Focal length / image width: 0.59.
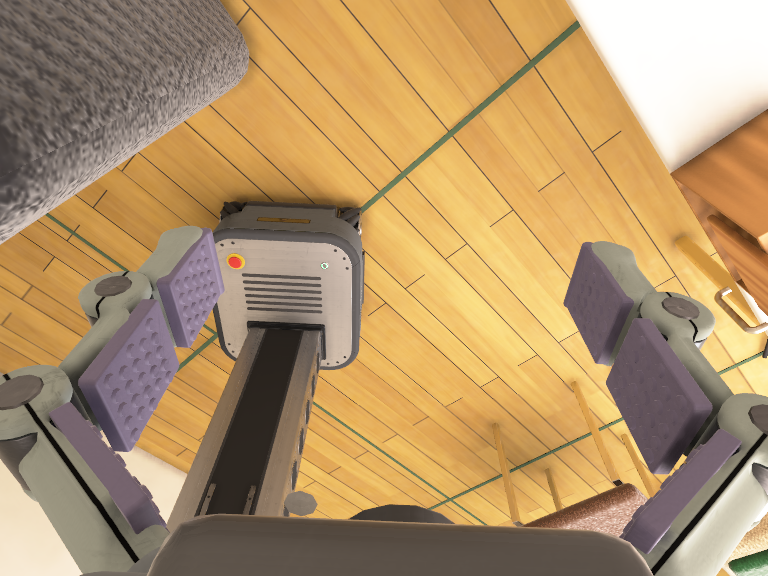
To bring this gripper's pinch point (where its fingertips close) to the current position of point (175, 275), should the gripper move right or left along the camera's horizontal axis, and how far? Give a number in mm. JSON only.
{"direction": "left", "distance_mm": 55}

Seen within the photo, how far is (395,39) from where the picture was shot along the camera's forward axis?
1124 millimetres

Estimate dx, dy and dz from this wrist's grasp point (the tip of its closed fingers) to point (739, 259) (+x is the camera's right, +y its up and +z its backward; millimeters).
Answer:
(364, 22, -337)

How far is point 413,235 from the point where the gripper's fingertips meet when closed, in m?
1.293

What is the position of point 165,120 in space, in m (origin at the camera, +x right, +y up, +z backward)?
(-0.337, 0.258, -0.711)

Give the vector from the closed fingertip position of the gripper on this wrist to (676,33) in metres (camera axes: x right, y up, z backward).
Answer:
(0.288, 0.247, -0.320)

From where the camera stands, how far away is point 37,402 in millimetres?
80

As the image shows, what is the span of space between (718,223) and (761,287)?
3.14 inches

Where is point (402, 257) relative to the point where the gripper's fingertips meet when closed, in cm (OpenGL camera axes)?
(5.5, 9.0, -132.5)

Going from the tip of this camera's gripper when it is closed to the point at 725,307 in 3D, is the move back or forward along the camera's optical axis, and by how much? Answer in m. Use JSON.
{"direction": "forward", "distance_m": 0.424}

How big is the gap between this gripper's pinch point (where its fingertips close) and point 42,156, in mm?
476

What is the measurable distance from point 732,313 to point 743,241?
0.517 ft

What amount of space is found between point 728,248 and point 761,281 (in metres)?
0.047

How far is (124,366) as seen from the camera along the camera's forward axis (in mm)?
94

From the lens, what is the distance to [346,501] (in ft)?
7.321

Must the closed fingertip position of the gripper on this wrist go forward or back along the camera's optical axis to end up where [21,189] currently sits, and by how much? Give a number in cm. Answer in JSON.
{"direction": "forward", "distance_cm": 30.1}

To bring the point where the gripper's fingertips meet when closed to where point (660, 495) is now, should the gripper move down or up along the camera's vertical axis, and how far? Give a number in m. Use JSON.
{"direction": "down", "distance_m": 0.038}

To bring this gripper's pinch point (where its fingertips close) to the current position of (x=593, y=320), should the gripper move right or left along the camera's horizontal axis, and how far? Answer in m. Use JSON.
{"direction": "right", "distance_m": 0.053}

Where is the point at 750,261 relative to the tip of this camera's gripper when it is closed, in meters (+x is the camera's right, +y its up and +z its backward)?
(0.349, 0.018, -0.304)

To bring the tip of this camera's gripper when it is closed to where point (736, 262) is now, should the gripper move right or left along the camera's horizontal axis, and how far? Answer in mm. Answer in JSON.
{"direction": "right", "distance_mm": 376}
